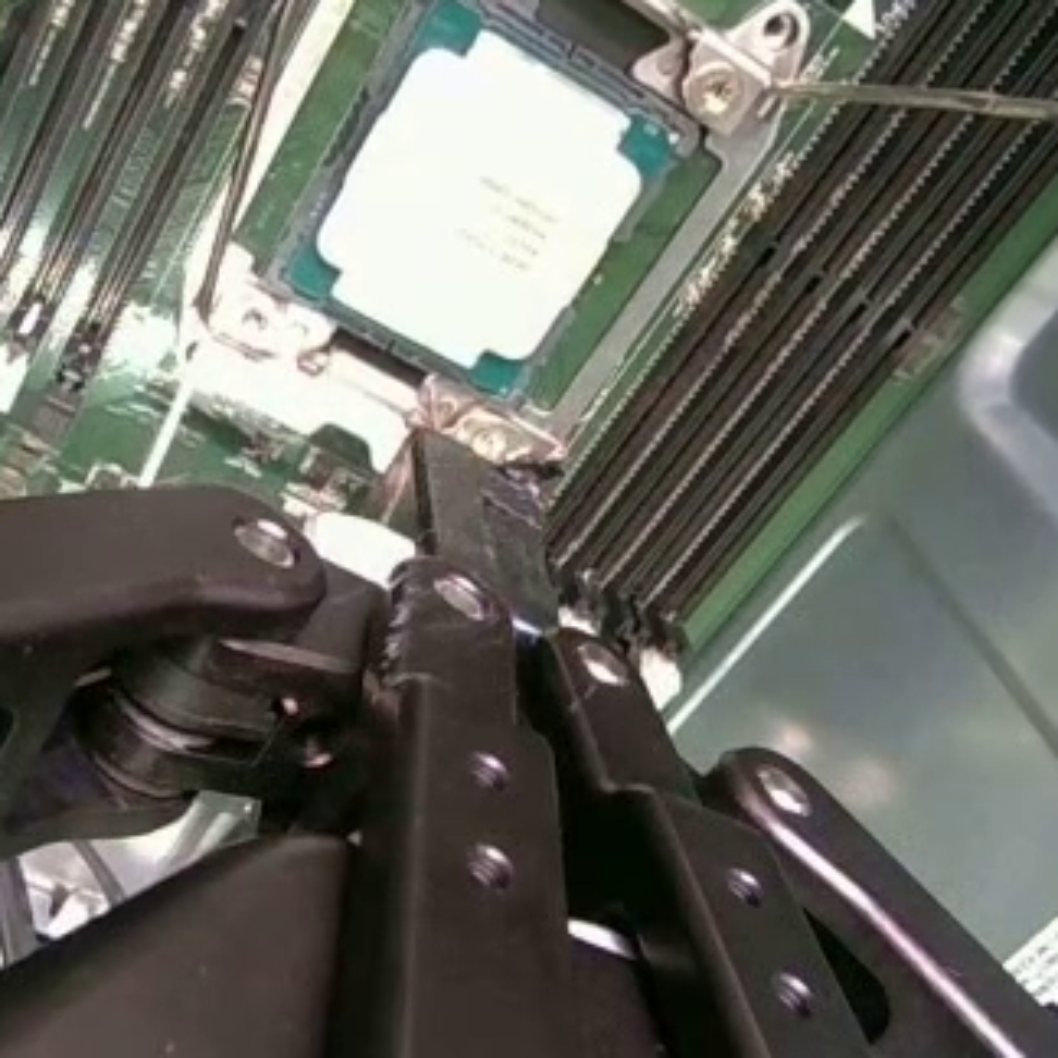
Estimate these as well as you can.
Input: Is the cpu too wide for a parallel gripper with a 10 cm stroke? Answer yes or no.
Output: No.
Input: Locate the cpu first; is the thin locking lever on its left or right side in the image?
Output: Right.
